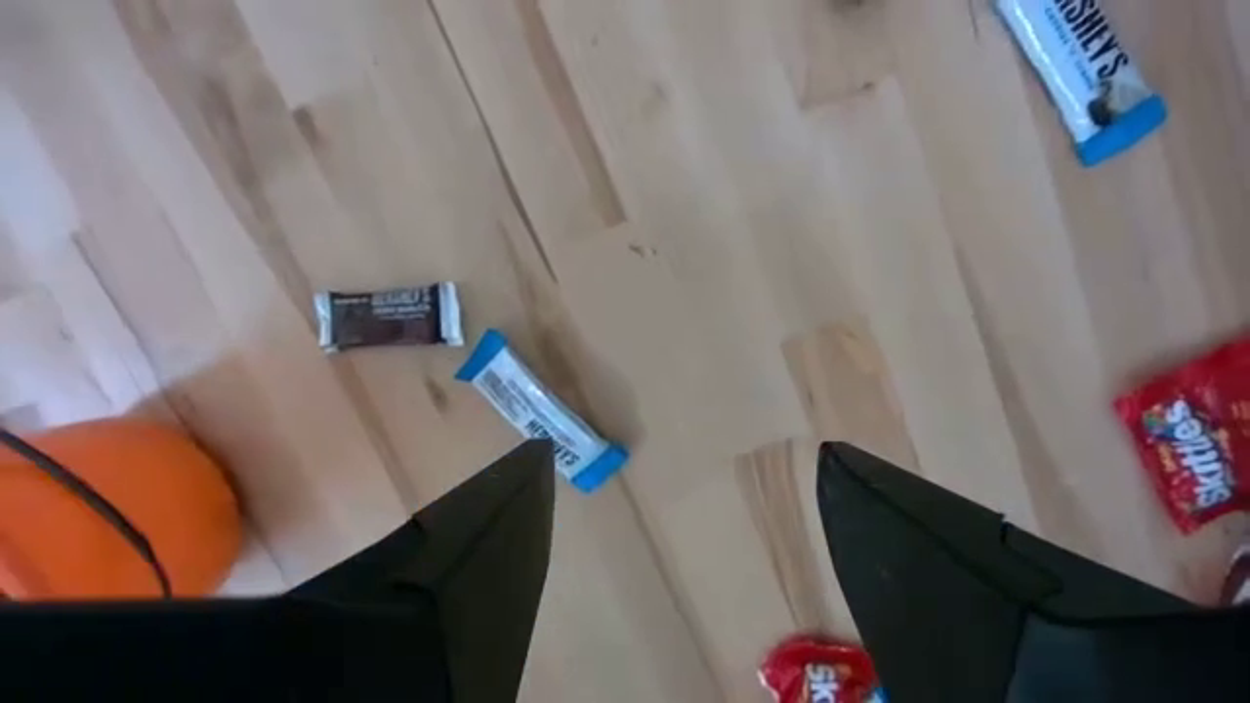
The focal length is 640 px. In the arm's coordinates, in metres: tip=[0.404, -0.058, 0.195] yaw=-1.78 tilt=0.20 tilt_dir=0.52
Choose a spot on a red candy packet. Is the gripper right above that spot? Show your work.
Red candy packet: at (1186, 411)
Spot straight below the gripper: (709, 316)
Offset right in the image ≈ 0.213 m
Offset up in the image ≈ -0.039 m
Image right, in the arm's axes = (cos(yaw), sin(yaw)) = (cos(-1.78), sin(-1.78)) = (-0.208, -0.978)
Image up, in the arm's axes = (-sin(yaw), cos(yaw)) = (0.978, -0.208)
Move = offset right × image right + offset up × image up = 0.213 × (-0.208, -0.978) + (-0.039) × (0.978, -0.208) = (-0.082, -0.200) m
Target = tip + move = (0.404, -0.058) + (-0.082, -0.200) = (0.322, -0.258) m
Length of the move = √((-0.082)² + (-0.200)²) = 0.216 m
Lined up (within 0.02 m)? 0.216 ≥ 0.02, so no
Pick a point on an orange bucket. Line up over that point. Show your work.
Orange bucket: at (71, 557)
Spot straight below the gripper: (709, 316)
Offset right in the image ≈ -0.237 m
Offset up in the image ≈ -0.081 m
Image right, in the arm's axes = (cos(yaw), sin(yaw)) = (cos(-1.78), sin(-1.78)) = (-0.208, -0.978)
Image up, in the arm's axes = (-sin(yaw), cos(yaw)) = (0.978, -0.208)
Move = offset right × image right + offset up × image up = -0.237 × (-0.208, -0.978) + (-0.081) × (0.978, -0.208) = (-0.030, 0.249) m
Target = tip + move = (0.404, -0.058) + (-0.030, 0.249) = (0.374, 0.191) m
Length of the move = √((-0.030)² + 0.249²) = 0.251 m
Lined up already (within 0.02 m)? 0.251 ≥ 0.02, so no
